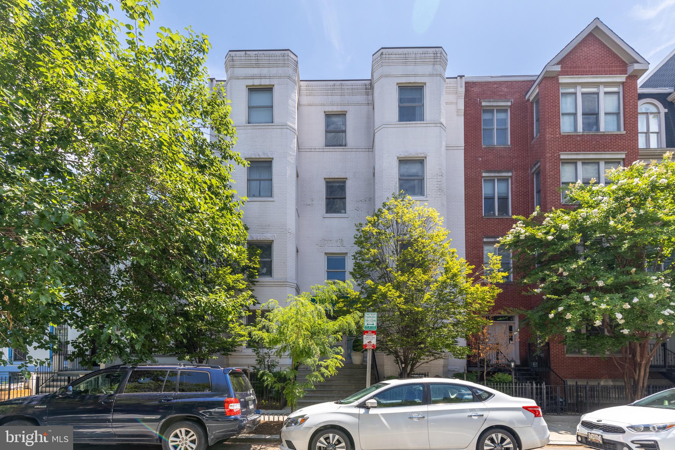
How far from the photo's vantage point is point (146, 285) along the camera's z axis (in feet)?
37.1

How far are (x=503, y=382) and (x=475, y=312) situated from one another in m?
2.68

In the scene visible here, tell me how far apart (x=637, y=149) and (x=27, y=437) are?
21.0 m

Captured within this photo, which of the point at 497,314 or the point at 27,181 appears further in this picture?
the point at 497,314

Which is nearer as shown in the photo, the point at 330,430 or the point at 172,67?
the point at 330,430

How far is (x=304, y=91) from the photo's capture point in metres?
21.0

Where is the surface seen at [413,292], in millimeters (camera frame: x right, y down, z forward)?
(2224, 1969, 14141)

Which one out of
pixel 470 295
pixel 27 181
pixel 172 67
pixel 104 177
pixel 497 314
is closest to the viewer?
pixel 27 181

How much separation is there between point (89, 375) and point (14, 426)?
58.6 inches

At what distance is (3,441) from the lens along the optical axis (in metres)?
8.80

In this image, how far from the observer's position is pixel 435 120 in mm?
19031

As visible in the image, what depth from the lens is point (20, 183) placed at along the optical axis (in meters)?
7.55

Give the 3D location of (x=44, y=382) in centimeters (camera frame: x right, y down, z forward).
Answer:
(-975, 523, 1608)

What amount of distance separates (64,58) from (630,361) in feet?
60.8

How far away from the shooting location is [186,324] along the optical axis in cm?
1158

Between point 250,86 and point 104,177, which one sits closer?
point 104,177

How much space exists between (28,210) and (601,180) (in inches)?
744

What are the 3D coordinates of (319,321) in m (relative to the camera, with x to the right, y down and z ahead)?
(-0.41, 2.15, 10.70)

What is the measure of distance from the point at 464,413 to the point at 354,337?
9321 mm

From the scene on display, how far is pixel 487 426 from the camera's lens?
337 inches

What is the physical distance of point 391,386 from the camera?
898cm

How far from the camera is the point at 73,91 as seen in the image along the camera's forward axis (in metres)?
8.79

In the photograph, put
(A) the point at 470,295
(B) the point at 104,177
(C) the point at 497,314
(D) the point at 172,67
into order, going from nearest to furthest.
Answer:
(B) the point at 104,177, (D) the point at 172,67, (A) the point at 470,295, (C) the point at 497,314
